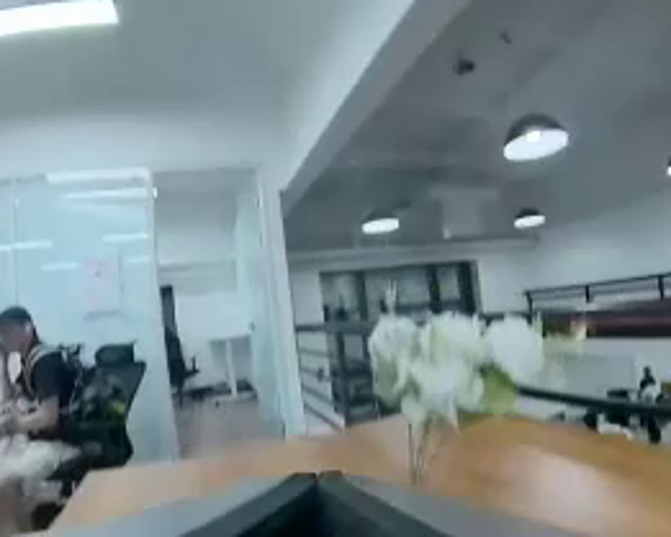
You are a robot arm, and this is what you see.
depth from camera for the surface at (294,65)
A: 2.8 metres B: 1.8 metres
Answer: A: 2.8 metres
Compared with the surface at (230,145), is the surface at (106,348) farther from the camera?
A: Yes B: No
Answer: B: No
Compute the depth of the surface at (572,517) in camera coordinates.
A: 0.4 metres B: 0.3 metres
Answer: A: 0.4 metres
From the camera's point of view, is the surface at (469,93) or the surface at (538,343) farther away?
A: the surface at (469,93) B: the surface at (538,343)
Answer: A: the surface at (469,93)
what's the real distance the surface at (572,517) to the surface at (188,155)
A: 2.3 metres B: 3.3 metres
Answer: B: 3.3 metres
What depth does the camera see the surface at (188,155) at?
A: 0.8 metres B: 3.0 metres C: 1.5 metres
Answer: B: 3.0 metres
